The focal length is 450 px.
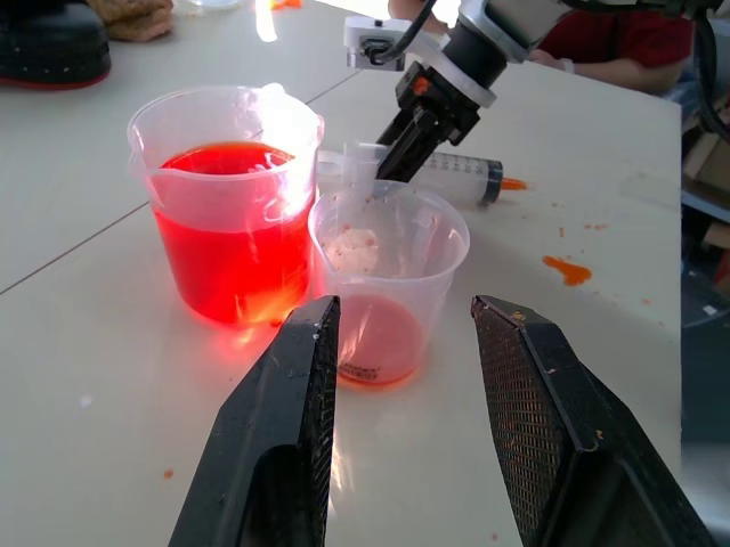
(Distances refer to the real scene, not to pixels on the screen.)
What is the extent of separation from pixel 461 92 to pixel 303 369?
27.0cm

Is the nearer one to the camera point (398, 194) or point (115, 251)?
point (398, 194)

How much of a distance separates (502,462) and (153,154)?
0.232 metres

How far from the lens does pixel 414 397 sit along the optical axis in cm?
26.4

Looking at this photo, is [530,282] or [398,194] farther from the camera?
[530,282]

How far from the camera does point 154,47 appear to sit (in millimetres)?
574

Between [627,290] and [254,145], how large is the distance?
0.293 m

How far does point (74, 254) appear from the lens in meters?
0.311

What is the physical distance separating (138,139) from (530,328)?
22.4cm

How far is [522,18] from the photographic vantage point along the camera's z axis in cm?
27.1

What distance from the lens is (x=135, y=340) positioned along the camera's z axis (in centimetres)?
27.4

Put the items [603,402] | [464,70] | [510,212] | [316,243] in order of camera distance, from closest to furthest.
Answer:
[603,402] < [316,243] < [464,70] < [510,212]

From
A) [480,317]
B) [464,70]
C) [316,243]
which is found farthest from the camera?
[464,70]

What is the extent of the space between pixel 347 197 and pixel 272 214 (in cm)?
4.1

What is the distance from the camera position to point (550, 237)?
38.2cm

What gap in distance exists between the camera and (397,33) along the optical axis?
28.7 centimetres

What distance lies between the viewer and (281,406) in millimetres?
64

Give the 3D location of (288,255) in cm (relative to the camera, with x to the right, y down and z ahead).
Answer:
(-4.3, -1.0, 25.4)

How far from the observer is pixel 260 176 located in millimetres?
211

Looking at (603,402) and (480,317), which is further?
(480,317)

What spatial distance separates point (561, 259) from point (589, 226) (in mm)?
63

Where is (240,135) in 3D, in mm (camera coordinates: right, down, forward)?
(-76, -84, 273)

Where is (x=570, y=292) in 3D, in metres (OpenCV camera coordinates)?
(0.154, 0.014, 0.338)
